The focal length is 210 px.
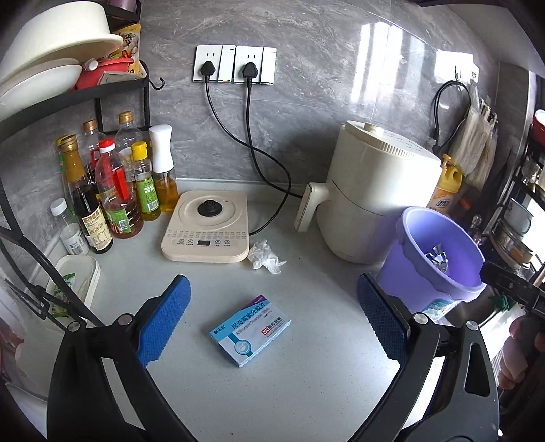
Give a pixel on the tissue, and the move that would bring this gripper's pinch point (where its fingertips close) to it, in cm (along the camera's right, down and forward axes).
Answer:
(265, 256), offset (-1.3, 3.5, 25.0)

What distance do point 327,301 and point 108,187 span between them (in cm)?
46.3

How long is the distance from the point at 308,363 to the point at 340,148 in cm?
37.9

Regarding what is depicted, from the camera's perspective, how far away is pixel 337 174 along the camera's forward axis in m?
0.389

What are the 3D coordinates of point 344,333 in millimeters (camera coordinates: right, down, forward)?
(117, 187, 287)

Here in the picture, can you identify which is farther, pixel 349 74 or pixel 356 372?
pixel 349 74

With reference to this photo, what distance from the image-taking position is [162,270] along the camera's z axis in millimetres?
341

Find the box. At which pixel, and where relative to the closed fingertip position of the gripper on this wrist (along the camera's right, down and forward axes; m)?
[250,332], offset (-0.029, 0.123, 0.128)

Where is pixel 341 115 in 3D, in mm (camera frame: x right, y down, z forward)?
(166, -248, 443)

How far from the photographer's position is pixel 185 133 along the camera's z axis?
0.441m

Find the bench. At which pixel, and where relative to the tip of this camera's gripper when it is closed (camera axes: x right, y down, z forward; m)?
(307, 384), offset (0.048, 0.195, 0.088)

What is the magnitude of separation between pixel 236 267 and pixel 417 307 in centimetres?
31.7

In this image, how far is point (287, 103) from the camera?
42.2 cm

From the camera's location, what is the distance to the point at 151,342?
6.2 centimetres

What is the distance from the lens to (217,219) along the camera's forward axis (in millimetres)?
436

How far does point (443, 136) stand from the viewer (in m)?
0.463

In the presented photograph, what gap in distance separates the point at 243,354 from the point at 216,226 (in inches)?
10.21

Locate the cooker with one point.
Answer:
[206, 231]

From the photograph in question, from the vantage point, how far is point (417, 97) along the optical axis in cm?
40.1

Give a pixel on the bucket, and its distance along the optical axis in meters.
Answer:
(433, 253), 0.313 meters

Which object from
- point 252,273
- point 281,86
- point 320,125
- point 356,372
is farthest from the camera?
point 320,125

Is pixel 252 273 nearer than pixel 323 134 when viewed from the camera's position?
Yes
